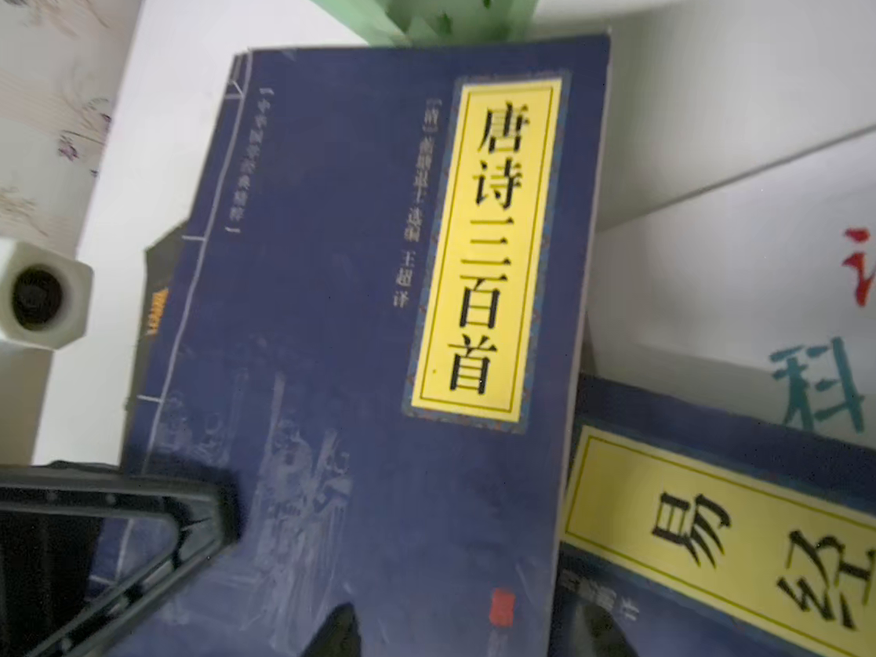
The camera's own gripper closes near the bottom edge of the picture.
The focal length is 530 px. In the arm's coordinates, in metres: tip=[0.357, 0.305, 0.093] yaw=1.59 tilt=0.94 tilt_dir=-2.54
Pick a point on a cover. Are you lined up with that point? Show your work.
Cover: at (349, 354)
Where the gripper would land if lowered vertically: (586, 585)
Offset right in the picture ≈ -0.051 m
Offset up in the picture ≈ 0.058 m
Picture right, in the arm's axes = (cos(yaw), sin(yaw)) = (cos(1.59), sin(1.59)) = (-0.019, 1.000)
Picture up, in the arm's axes = (-sin(yaw), cos(yaw)) = (-1.000, -0.019)
Move = offset right · picture right + offset up · picture up = -0.051 · (-0.019, 1.000) + 0.058 · (-1.000, -0.019) = (-0.057, -0.052) m
Target = tip + move = (0.357, 0.305) + (-0.057, -0.052) = (0.300, 0.253) m
Length of the move = √((-0.057)² + (-0.052)²) = 0.077 m
Lined up (within 0.02 m)? 0.077 ≥ 0.02, so no
